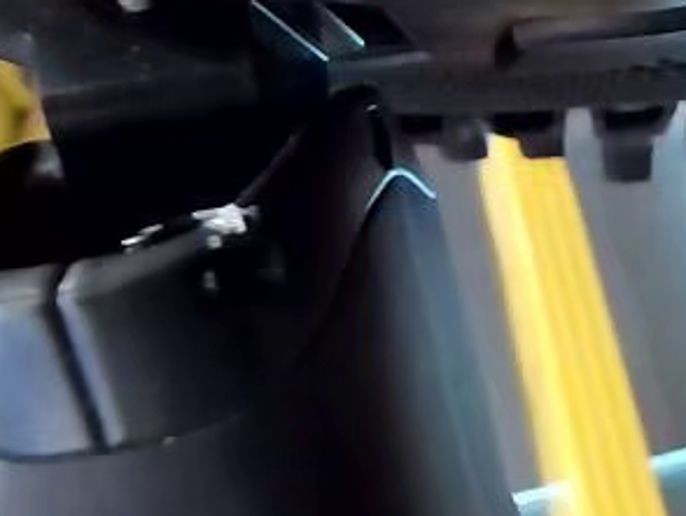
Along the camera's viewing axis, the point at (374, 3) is 6 centimetres out.
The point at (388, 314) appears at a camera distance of 7 centimetres.
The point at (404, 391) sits 7 centimetres from the camera.
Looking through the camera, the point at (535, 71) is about 8 centimetres away.
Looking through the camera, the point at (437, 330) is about 7 centimetres away.
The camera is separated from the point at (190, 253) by 5 centimetres.
